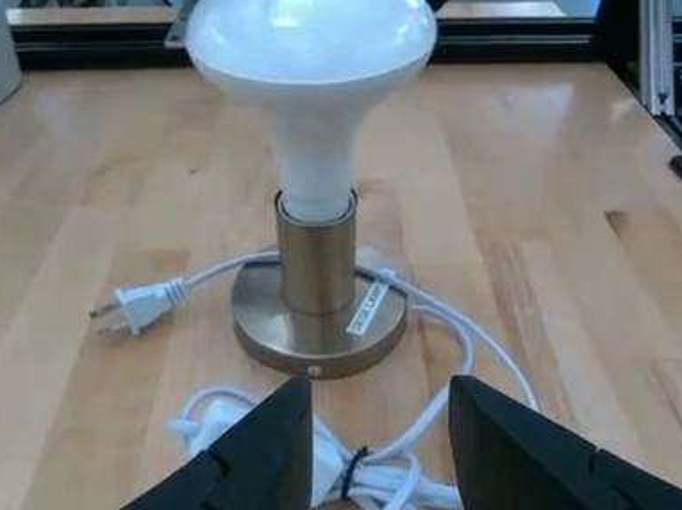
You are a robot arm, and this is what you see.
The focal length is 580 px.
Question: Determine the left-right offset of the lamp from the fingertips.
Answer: Left 1.6 centimetres

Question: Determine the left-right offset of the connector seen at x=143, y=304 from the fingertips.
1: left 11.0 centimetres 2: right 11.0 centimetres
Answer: 1

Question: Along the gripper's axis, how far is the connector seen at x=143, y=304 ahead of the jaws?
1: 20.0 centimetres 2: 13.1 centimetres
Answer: 1

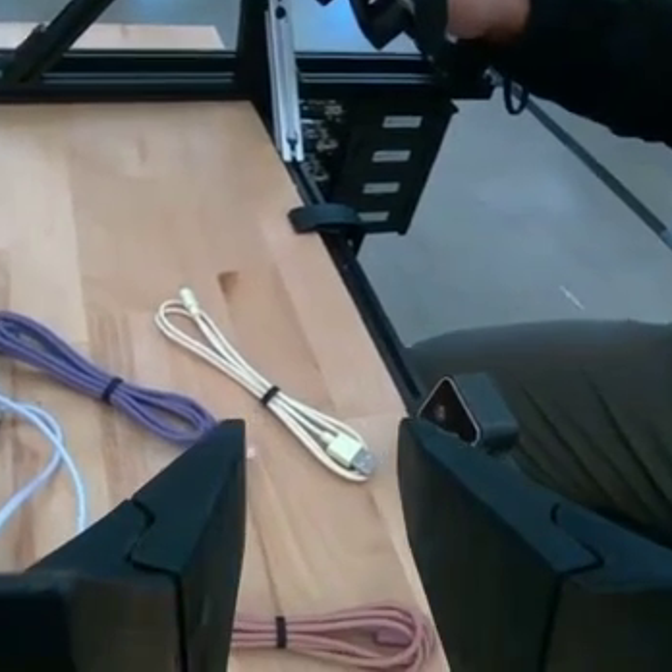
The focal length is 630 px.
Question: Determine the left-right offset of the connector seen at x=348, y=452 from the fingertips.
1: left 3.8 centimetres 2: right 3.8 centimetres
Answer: 2

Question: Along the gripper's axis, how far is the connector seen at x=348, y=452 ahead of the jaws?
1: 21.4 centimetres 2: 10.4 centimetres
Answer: 1

